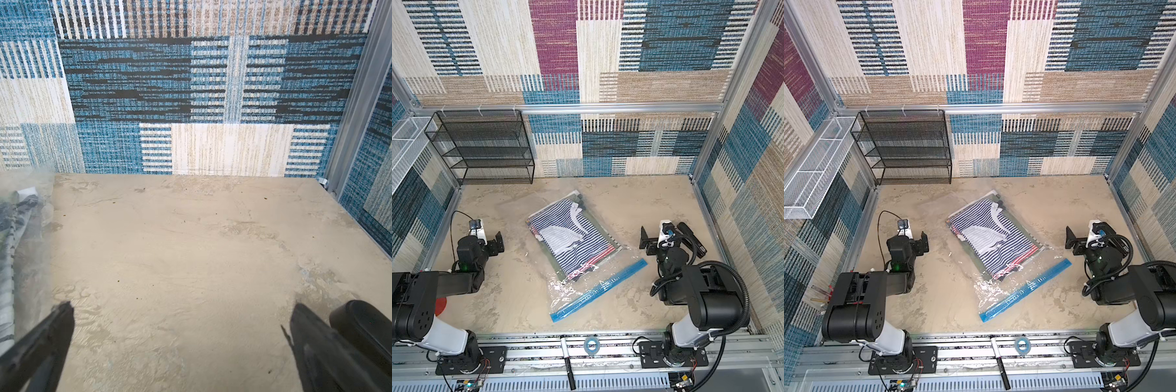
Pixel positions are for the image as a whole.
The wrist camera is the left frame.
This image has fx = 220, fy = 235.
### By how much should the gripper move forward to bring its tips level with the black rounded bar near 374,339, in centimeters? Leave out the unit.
3.2

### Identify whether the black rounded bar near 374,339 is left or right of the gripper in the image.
right

